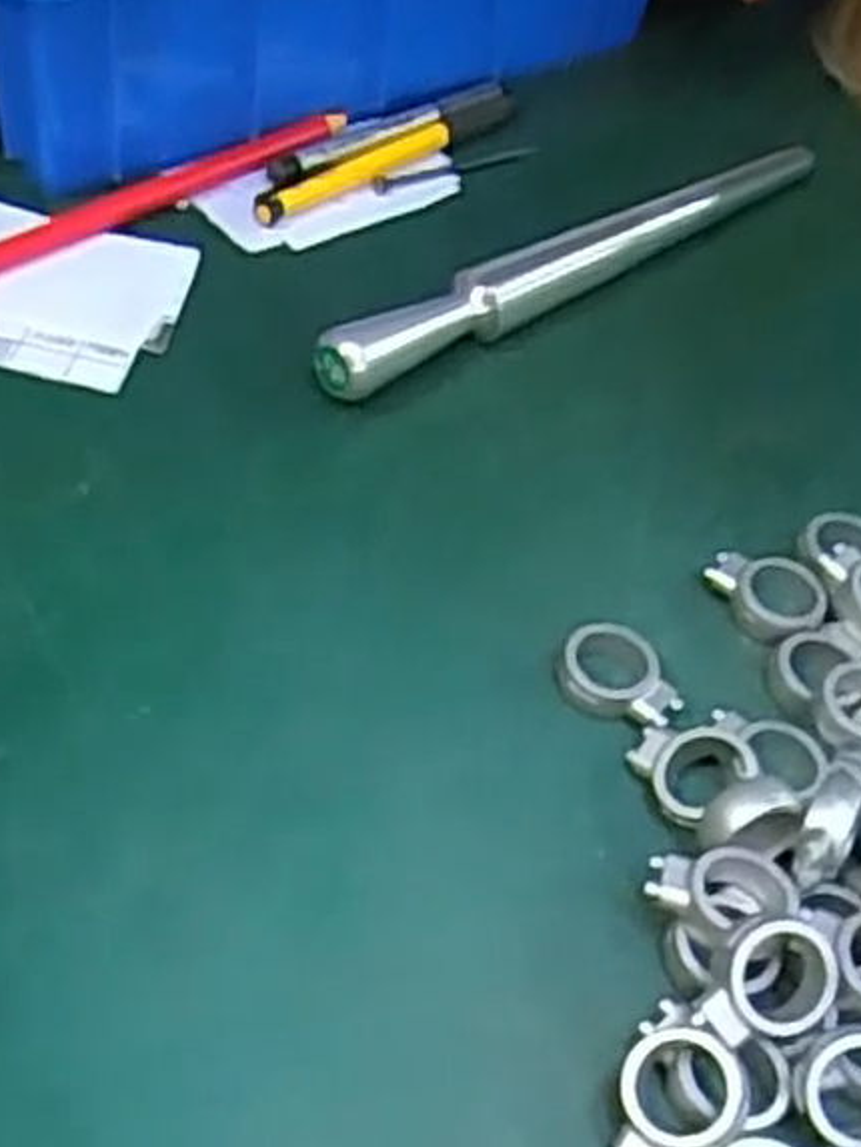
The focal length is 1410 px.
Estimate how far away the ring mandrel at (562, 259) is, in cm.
47.9
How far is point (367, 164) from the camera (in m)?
0.507
